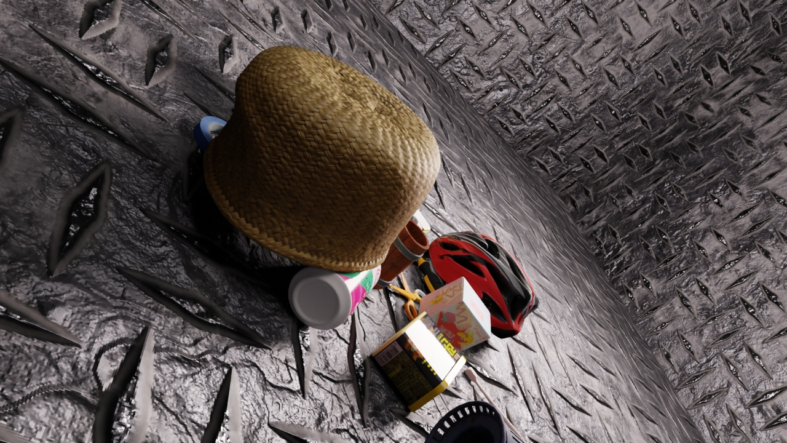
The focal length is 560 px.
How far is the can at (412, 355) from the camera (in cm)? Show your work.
Edges: (390, 386), (447, 338)
Actual size ~ 11.2 cm
Apparent size = sqrt((447 - 390)**2 + (386 - 338)**2) = 75 px
Depth = focal length * actual size / apparent size = 560 * 11.2 / 75 = 83.6 cm
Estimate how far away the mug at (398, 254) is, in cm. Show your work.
Edges: (426, 235), (374, 288)
Actual size ~ 12.8 cm
Apparent size = sqrt((426 - 374)**2 + (288 - 235)**2) = 74 px
Depth = focal length * actual size / apparent size = 560 * 12.8 / 74 = 96.9 cm
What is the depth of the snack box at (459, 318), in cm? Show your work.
Edges: (437, 289), (478, 343)
Actual size ~ 12.1 cm
Apparent size = sqrt((478 - 437)**2 + (343 - 289)**2) = 68 px
Depth = focal length * actual size / apparent size = 560 * 12.1 / 68 = 99.6 cm
